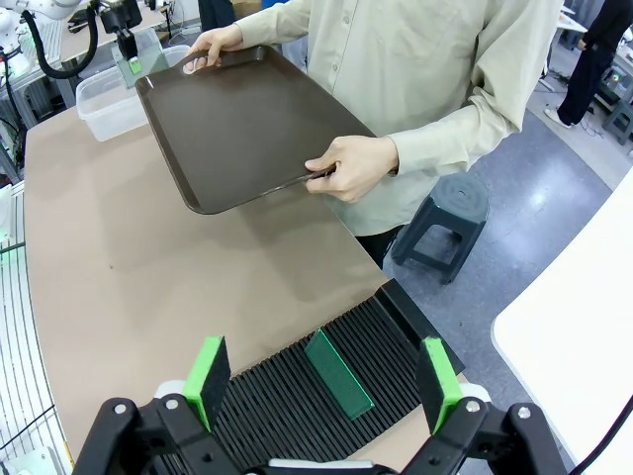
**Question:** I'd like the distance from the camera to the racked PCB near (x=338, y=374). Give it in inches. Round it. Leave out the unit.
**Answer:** 17

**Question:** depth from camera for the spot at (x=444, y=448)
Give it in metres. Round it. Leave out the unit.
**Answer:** 0.07

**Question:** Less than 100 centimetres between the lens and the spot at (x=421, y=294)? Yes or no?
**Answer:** No.

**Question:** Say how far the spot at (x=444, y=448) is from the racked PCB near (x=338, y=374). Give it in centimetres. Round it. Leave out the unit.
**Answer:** 38

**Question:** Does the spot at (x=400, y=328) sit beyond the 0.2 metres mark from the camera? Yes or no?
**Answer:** Yes.

